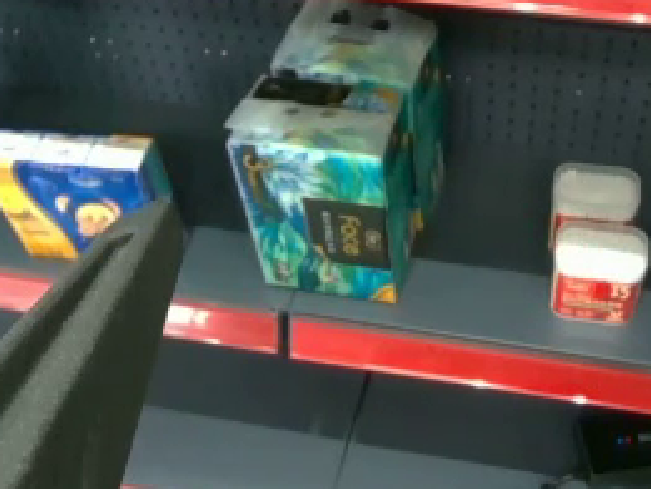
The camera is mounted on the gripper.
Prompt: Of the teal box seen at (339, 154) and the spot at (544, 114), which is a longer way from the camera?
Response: the spot at (544, 114)

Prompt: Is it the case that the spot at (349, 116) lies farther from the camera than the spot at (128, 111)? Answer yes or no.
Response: no

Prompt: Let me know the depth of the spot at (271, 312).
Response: 753mm

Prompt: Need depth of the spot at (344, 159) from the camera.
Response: 639mm

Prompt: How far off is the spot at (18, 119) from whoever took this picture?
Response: 979mm

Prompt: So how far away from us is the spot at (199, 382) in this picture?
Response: 1078mm

